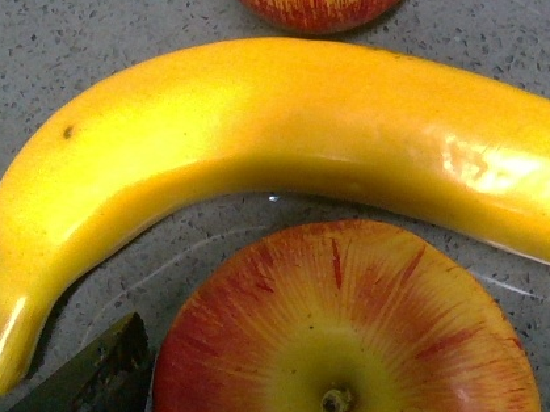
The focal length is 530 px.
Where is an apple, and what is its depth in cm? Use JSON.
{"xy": [341, 374], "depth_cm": 8.1}
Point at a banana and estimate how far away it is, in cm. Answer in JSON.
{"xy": [420, 138], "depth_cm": 12.3}
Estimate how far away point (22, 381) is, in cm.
14.8
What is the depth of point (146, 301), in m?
0.153
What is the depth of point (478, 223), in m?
0.128
